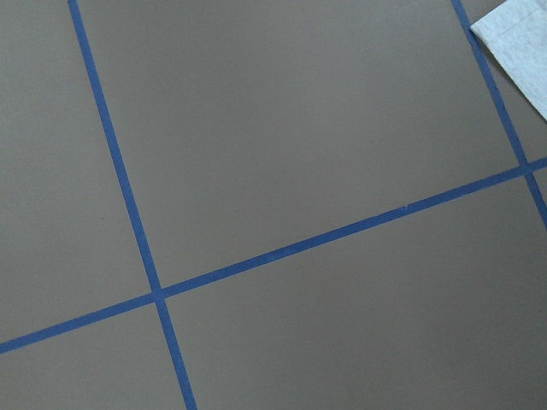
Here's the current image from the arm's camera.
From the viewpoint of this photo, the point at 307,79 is 16.8 in away.
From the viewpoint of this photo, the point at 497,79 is 16.8 in away.
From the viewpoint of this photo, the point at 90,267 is 16.0 in away.
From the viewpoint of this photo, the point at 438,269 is 15.9 in away.
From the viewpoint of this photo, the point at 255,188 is 16.3 in away.
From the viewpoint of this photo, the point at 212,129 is 16.6 in away.
